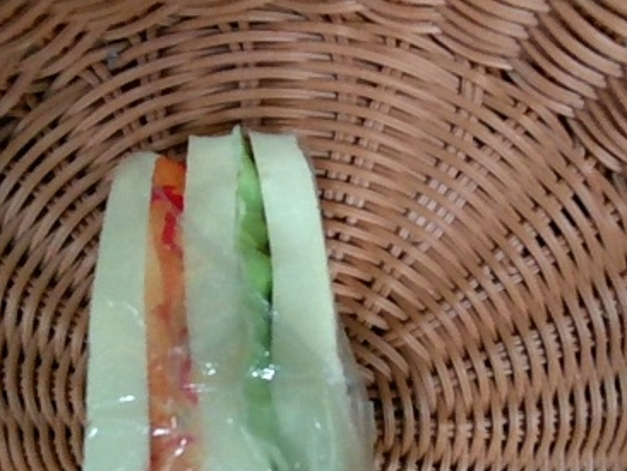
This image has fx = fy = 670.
Locate a sandwich and estimate the distance from the camera (millimeters). (Use 'can't see it' if it's out of view.)
Answer:
<214, 369>, 127 millimeters
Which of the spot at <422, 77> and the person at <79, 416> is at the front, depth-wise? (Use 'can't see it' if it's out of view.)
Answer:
can't see it
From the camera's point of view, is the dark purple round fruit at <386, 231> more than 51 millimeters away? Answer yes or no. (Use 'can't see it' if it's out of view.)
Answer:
can't see it
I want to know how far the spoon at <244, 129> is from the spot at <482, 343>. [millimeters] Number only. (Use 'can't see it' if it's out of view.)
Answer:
can't see it
